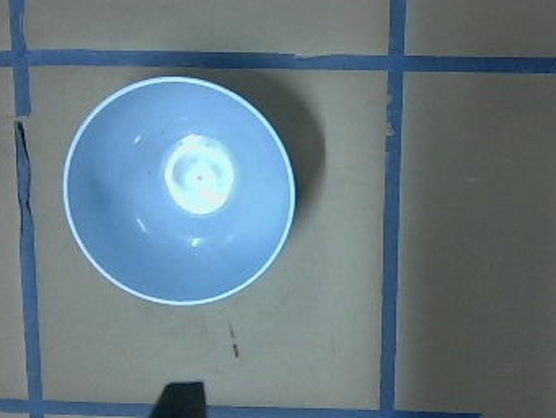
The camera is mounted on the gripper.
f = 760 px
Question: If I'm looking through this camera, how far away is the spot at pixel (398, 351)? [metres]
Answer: It's 0.513 m away.

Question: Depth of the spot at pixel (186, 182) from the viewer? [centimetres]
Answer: Depth: 50.0 cm.

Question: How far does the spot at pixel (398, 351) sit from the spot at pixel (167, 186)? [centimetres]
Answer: I'd say 18.9 cm.

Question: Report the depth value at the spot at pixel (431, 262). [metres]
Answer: That's 0.496 m.

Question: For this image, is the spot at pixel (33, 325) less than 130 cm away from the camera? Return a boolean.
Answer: true

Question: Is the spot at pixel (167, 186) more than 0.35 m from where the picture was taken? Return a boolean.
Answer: true

